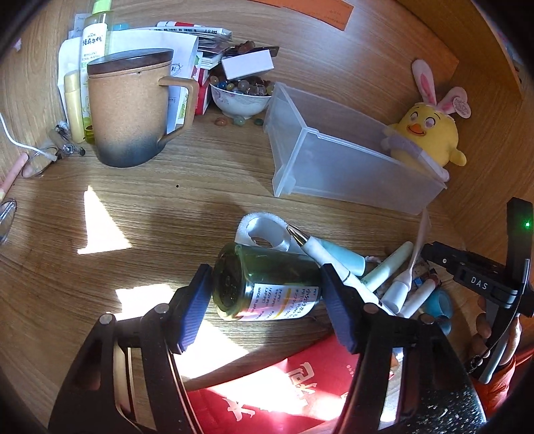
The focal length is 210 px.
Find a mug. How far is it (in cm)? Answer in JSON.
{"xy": [128, 91], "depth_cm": 11.6}
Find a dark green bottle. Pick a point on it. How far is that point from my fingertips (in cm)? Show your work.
Where the fingertips would meet: pixel (266, 269), depth: about 13.1 cm
Dark green bottle: pixel (258, 283), depth: about 9.0 cm
Forward = object depth - fingertip depth = 9.0 - 13.1 = -4.1 cm
Right of the fingertips: about -0.3 cm
Down from the fingertips: about -0.4 cm
Distance = sqrt(forward^2 + right^2 + down^2) = sqrt((-4.1)^2 + (-0.3)^2 + (-0.4)^2) = 4.1 cm
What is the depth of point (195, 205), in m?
0.171
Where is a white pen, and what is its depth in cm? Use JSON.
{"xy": [308, 243], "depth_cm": 13.2}
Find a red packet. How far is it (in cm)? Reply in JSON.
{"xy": [319, 377], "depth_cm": 9.1}
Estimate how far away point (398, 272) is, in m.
0.168
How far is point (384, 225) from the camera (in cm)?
22.8
